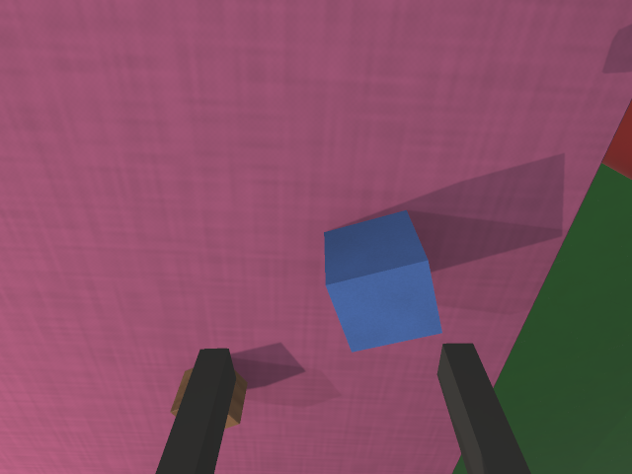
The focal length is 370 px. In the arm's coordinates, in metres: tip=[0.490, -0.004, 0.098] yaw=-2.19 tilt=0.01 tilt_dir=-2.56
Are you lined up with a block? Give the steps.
Block: at (380, 282)
Where the gripper would land: (327, 208)
Offset right in the image ≈ 0.018 m
Offset up in the image ≈ -0.012 m
Image right, in the arm's axes = (cos(yaw), sin(yaw)) = (cos(-2.19), sin(-2.19)) = (-0.580, -0.814)
Image up, in the arm's axes = (-sin(yaw), cos(yaw)) = (0.814, -0.580)
Move = offset right × image right + offset up × image up = 0.018 × (-0.580, -0.814) + (-0.012) × (0.814, -0.580) = (-0.020, -0.008) m
New position = tip + move = (0.490, -0.004) + (-0.020, -0.008) = (0.470, -0.012) m
Length of the move = √((-0.020)² + (-0.008)²) = 0.022 m
Lined up (within 0.02 m)? 0.022 ≥ 0.02, so no
